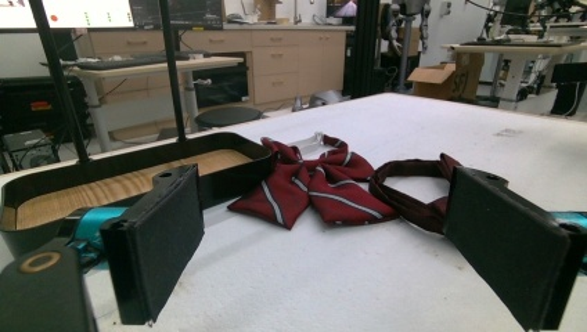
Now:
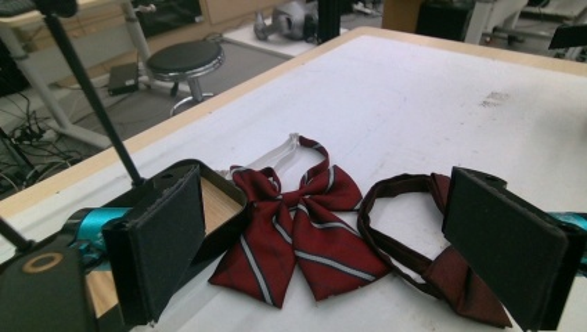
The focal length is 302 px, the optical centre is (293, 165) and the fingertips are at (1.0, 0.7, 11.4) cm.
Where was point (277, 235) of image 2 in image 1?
[295, 185]
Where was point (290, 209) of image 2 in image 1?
[309, 171]
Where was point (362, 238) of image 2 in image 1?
[372, 194]
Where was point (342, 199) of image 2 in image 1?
[357, 171]
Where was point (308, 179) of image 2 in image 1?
[327, 155]
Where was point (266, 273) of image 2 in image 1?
[281, 204]
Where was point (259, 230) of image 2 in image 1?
[279, 177]
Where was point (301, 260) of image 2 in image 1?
[314, 201]
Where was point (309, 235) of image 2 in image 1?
[324, 185]
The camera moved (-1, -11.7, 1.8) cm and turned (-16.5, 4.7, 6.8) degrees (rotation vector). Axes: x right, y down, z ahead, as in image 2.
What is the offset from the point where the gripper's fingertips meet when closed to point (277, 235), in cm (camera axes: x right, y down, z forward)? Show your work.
Match in image 1: (295, 185)
Lens distortion: small
Corrected for the turn = (295, 185) rotated by (16.5, -4.7, -6.8) degrees = (267, 98)
Shift in y = 98 - 235 = -137 px
Pixels from centre = 98 - 165 = -67 px
Depth = (focal length * move down - pixels from centre * move ahead) / shift = (302 * (-11.7) - (-67) * 1.8) / (-137) = (-3533.4 - (-120.6)) / (-137) = -3412.8 / (-137) = 24.9 cm
Right of the camera = (x - centre x) * depth / focal length = (277 - 293) * 24.9 / 302 = -1.3 cm
Down from the camera = (y - centre y) * depth / focal length = (235 - 165) * 24.9 / 302 = 5.8 cm
From the fingertips = (right, down, depth) - fingertips = (-1.3, 5.8, 24.9) - (1.0, 0.7, 11.4) = (-2.3, 5.1, 13.5) cm
Between the fingers? no
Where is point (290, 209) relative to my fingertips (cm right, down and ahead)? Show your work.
Match in image 1: (309, 171)
Lens distortion: small
Corrected for the turn = (309, 171) rotated by (16.5, -4.7, -6.8) degrees = (280, 82)
Shift in y = 82 - 209 = -127 px
Pixels from centre = 82 - 165 = -83 px
Depth = (focal length * move down - pixels from centre * move ahead) / shift = (302 * (-11.7) - (-83) * 1.8) / (-127) = (-3533.4 - (-149.4)) / (-127) = -3384 / (-127) = 26.6 cm
Right of the camera = (x - centre x) * depth / focal length = (290 - 293) * 26.6 / 302 = -0.3 cm
Down from the camera = (y - centre y) * depth / focal length = (209 - 165) * 26.6 / 302 = 3.9 cm
From the fingertips = (right, down, depth) - fingertips = (-0.3, 3.9, 26.6) - (1.0, 0.7, 11.4) = (-1.3, 3.2, 15.2) cm
Between the fingers? no
